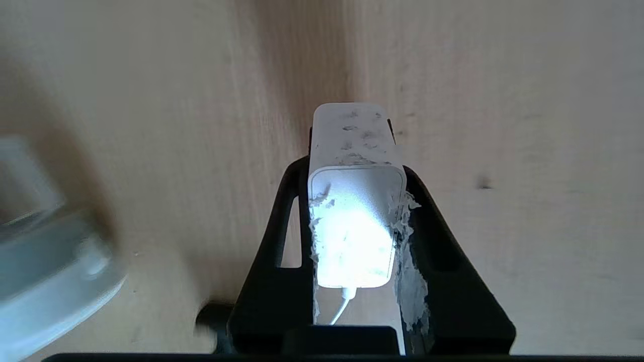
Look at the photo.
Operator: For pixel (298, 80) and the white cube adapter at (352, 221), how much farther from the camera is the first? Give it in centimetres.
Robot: 6.0 cm
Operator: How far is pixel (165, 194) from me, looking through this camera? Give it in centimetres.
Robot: 18.8 cm
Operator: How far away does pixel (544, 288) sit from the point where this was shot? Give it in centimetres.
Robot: 18.5 cm
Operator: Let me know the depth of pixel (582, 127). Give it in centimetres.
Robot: 15.7 cm
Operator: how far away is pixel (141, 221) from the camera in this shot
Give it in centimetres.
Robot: 19.4 cm
